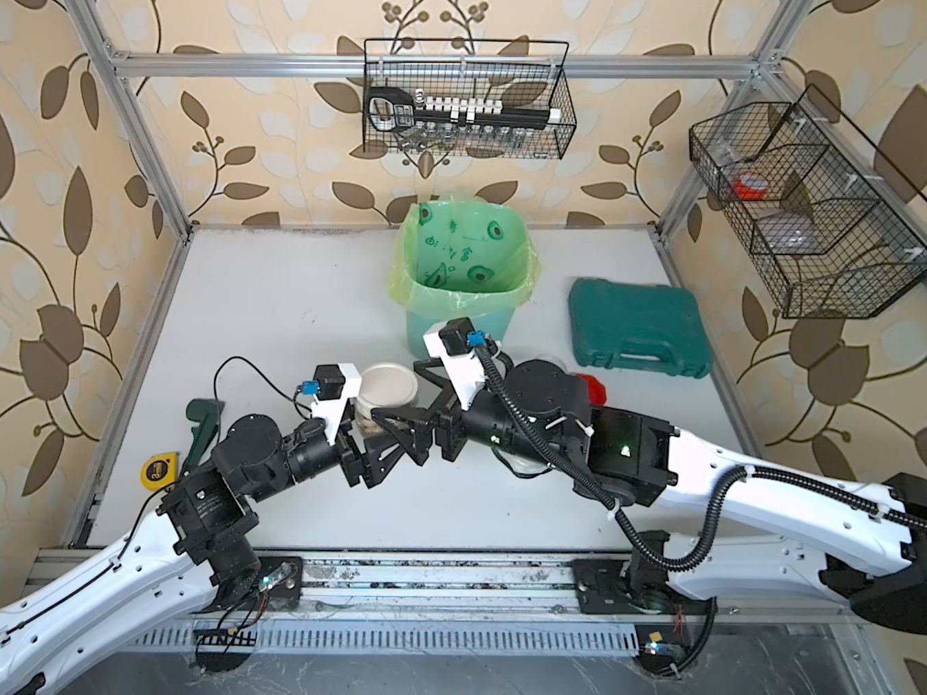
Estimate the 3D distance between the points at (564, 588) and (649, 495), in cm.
40.9
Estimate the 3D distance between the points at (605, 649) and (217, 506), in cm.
58.0
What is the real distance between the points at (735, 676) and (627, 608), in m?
0.147
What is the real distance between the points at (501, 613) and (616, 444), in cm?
42.4
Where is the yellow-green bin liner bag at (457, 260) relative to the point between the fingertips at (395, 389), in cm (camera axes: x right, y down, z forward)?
12.5, -17.1, 38.7
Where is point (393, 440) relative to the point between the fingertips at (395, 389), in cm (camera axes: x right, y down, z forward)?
-0.2, 5.3, -2.7
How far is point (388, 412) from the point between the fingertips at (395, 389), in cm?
6.2
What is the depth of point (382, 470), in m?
0.589
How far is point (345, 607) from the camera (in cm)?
73.8
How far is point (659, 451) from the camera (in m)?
0.467
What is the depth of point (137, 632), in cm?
56.8
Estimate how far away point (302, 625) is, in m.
0.721
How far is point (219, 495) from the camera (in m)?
0.553
